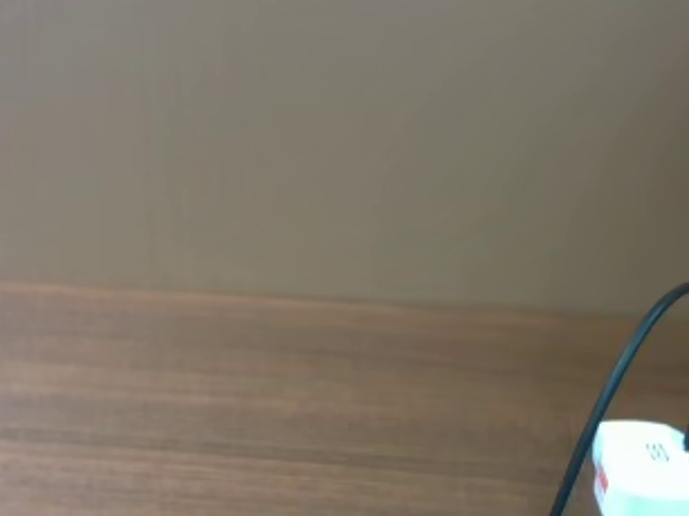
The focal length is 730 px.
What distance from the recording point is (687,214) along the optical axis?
593 millimetres

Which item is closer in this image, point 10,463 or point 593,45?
point 10,463

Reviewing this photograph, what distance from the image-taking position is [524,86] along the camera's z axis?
0.569m

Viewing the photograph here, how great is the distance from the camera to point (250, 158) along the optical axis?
2.006 ft

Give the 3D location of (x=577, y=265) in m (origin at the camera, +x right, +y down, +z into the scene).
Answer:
(0.203, 0.007, 0.618)

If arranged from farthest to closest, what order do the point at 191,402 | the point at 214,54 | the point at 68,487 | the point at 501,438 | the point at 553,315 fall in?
1. the point at 553,315
2. the point at 214,54
3. the point at 191,402
4. the point at 501,438
5. the point at 68,487

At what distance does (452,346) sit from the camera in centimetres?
56.8

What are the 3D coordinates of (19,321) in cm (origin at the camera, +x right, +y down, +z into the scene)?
(-25.3, 5.1, 59.3)

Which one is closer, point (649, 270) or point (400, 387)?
point (400, 387)

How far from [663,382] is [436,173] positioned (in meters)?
0.243

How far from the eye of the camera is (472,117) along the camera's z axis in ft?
1.908

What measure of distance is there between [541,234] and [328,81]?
0.708 feet

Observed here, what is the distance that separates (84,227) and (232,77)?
0.186 m

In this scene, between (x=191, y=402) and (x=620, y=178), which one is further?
(x=620, y=178)

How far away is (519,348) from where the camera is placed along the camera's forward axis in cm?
56.6

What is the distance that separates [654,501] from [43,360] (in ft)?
1.384

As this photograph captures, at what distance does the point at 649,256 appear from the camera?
2.001ft

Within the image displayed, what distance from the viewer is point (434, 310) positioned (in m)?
0.632

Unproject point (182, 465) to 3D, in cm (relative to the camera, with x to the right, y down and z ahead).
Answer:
(-9.2, 12.0, 42.1)

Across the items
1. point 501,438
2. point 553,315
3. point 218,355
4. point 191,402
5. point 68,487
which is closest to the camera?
point 68,487

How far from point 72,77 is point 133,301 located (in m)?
0.184

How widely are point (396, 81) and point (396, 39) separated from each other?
3.1 centimetres

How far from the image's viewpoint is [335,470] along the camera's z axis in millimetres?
419
